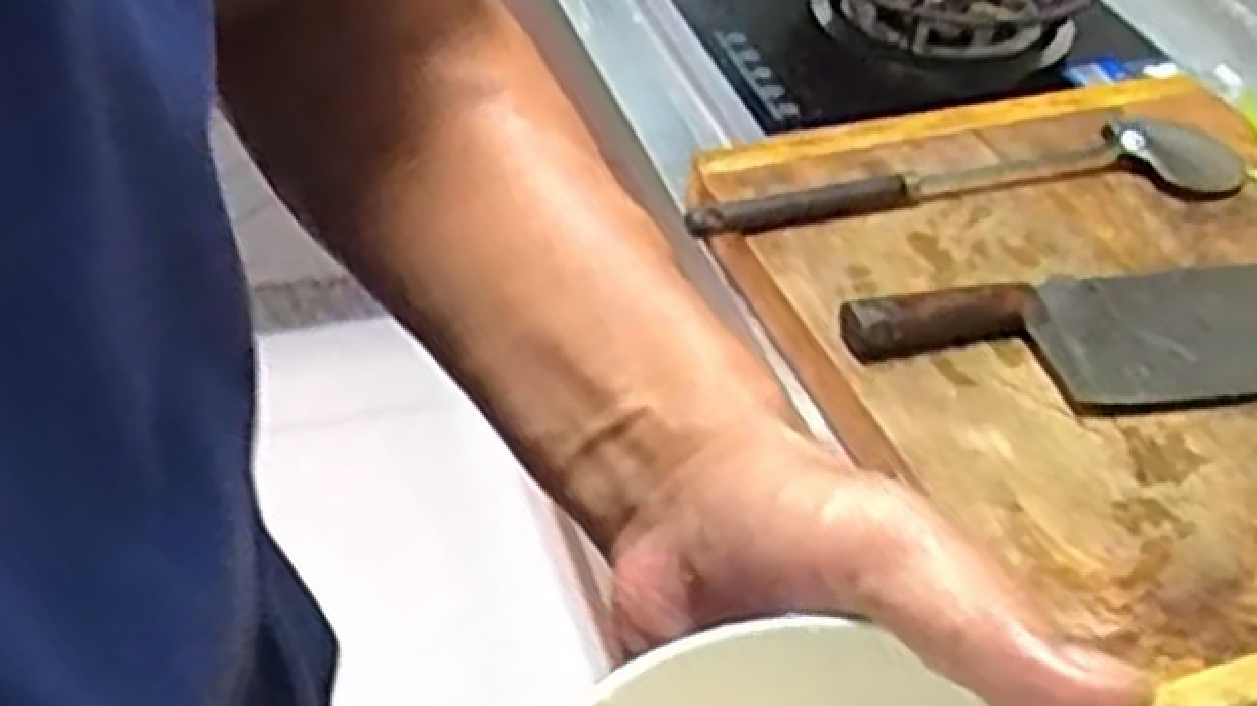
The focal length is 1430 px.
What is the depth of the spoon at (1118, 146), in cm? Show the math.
Opposite edges: (689, 209), (1246, 167)
Actual size across the line of sight ≈ 36.5 cm
Apparent size = sqrt((1246 - 689)^2 + (209 - 167)^2) = 559 px
Distance from the camera = focal length * actual size / apparent size = 1430 * 36.5 / 559 = 93.4 cm
